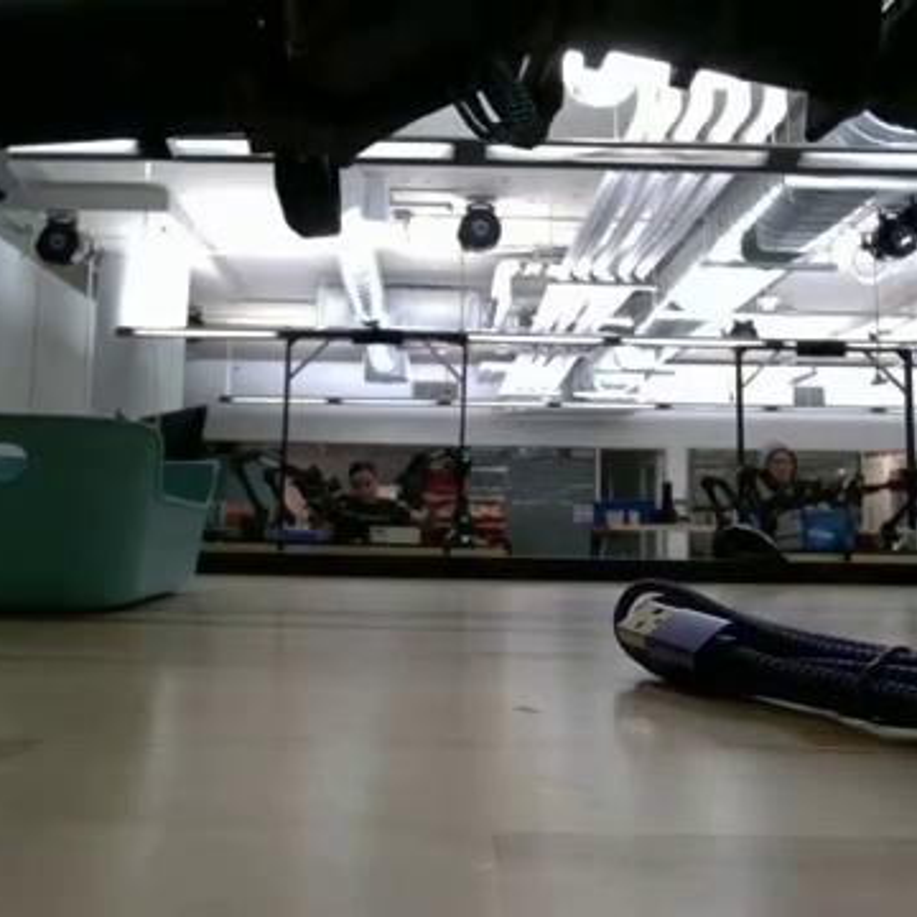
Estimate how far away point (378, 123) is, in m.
0.337
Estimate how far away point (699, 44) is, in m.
0.351
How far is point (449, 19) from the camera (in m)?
0.324
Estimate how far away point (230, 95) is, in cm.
31.2
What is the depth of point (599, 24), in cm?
34.6
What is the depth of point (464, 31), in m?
0.325
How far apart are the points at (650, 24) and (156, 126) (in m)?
0.205
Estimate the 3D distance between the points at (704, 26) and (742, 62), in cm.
2.9
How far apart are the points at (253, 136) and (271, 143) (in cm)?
0.8
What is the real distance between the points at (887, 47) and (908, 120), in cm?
3.8
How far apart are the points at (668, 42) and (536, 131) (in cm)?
8.0
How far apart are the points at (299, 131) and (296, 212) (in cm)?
4.8
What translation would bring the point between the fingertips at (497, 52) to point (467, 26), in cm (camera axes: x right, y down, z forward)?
-1.3, -0.5, -1.0
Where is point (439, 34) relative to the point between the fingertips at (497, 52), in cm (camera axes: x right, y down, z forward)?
-2.4, 0.1, -1.5
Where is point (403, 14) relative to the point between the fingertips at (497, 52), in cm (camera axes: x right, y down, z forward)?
-3.8, -0.6, -1.7
